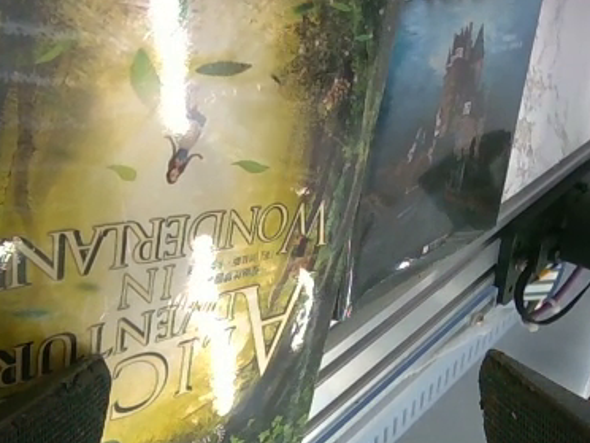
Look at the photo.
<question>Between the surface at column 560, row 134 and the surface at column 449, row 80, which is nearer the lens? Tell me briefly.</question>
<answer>The nearer one is the surface at column 449, row 80.</answer>
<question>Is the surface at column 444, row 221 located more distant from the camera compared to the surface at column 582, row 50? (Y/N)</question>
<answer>N.</answer>
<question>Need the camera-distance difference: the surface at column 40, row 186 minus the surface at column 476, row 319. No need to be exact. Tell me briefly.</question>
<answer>Around -33 centimetres, I think.</answer>
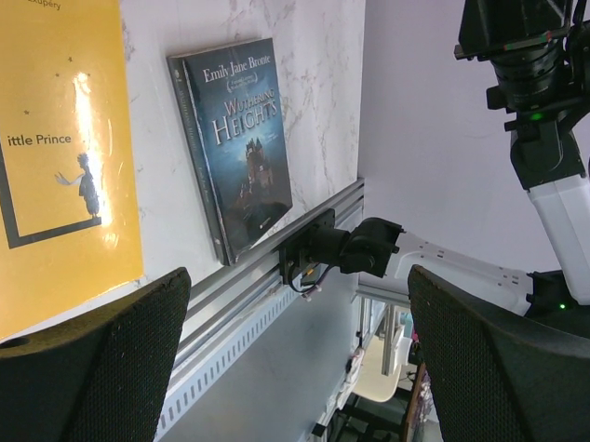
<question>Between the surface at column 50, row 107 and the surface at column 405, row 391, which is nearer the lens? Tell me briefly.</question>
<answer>The nearer one is the surface at column 50, row 107.</answer>
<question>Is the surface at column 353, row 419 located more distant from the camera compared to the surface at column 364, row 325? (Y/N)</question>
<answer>Y.</answer>
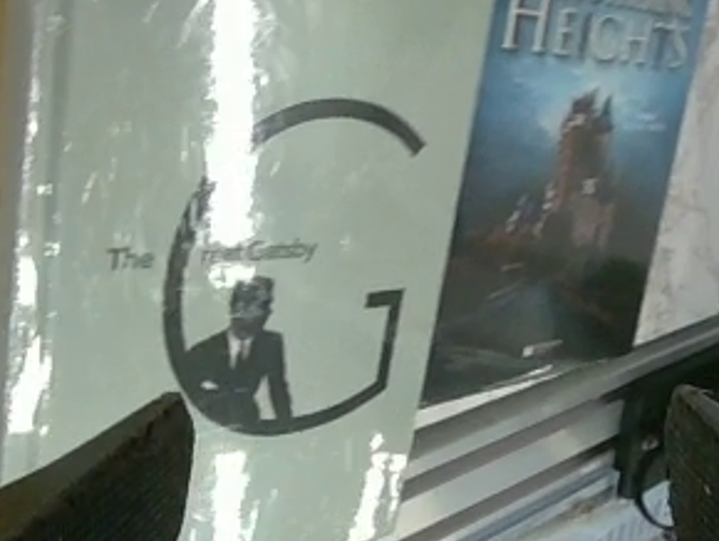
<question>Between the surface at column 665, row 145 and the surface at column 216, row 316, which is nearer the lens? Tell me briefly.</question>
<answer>The nearer one is the surface at column 216, row 316.</answer>
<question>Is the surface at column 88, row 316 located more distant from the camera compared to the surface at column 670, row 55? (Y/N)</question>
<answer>N.</answer>
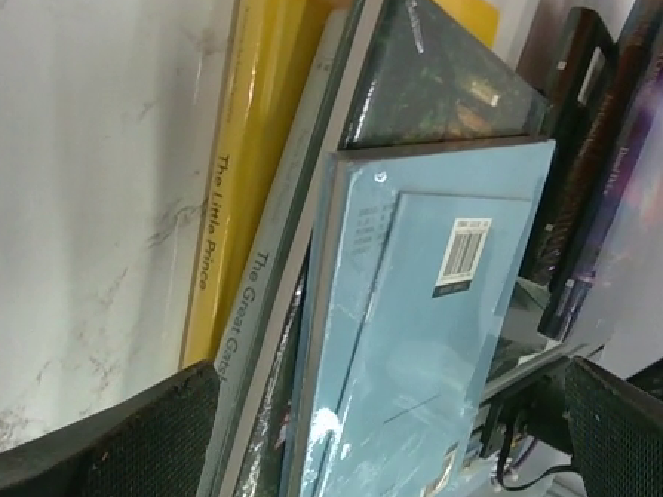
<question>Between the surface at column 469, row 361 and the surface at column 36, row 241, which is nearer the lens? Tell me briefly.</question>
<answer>The nearer one is the surface at column 36, row 241.</answer>
